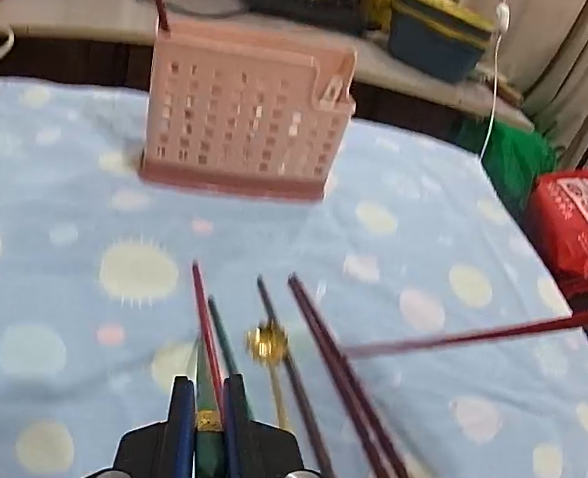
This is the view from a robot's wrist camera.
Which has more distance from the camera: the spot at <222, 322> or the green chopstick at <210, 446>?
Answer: The spot at <222, 322>
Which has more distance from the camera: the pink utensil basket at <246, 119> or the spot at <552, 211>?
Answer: The spot at <552, 211>
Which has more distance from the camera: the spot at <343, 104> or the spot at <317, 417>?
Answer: The spot at <343, 104>
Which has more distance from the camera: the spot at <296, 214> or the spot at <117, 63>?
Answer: The spot at <117, 63>
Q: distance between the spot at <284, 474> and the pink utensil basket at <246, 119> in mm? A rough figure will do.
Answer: 366 mm
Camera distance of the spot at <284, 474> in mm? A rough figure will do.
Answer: 81 mm
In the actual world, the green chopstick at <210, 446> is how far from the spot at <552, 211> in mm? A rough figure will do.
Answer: 1166 mm
